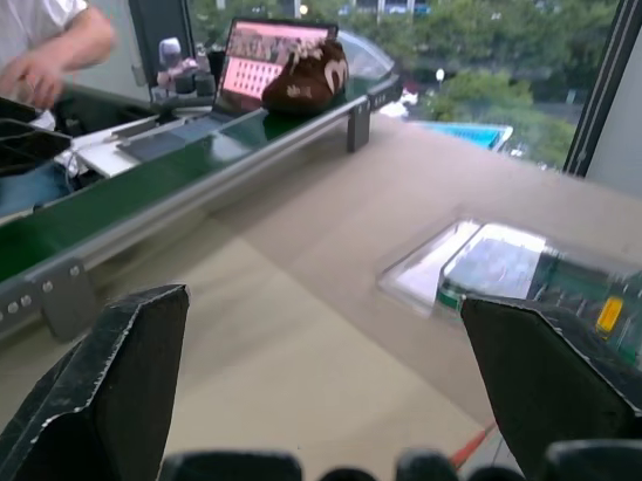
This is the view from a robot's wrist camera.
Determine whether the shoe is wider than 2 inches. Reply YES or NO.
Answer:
YES
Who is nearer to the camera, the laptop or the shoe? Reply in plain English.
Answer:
The shoe, it seems.
